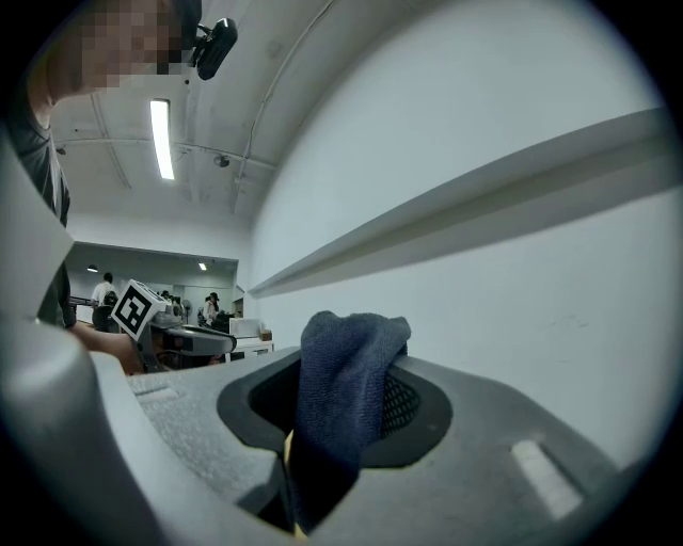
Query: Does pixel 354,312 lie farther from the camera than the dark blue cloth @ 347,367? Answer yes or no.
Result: Yes.
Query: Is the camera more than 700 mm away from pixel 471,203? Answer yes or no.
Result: No.
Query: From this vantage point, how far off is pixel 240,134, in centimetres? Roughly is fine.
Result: 155 cm.
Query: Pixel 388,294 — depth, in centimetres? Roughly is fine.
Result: 65 cm.
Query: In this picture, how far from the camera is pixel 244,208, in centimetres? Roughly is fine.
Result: 288 cm.
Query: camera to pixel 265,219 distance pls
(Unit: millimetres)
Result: 1999 mm.
